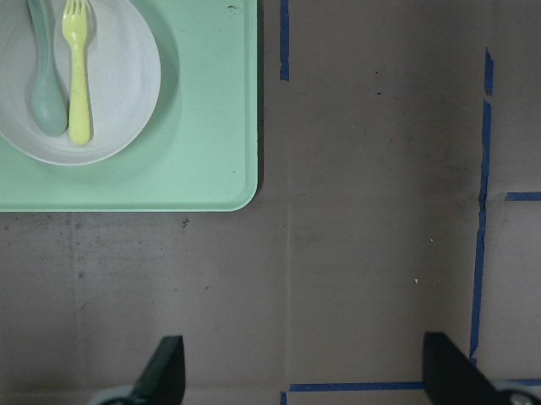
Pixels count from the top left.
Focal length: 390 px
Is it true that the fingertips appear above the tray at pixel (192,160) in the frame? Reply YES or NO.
NO
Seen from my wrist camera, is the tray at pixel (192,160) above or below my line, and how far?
Up 7.9 cm
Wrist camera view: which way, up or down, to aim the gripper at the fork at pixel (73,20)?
Up
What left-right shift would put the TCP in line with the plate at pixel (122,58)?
Left 17.9 cm
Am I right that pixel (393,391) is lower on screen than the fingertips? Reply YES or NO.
YES
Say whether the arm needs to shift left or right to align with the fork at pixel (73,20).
Left
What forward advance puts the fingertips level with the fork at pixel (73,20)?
27.8 cm
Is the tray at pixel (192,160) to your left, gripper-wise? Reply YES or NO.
YES
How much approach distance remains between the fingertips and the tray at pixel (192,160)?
29.7 cm
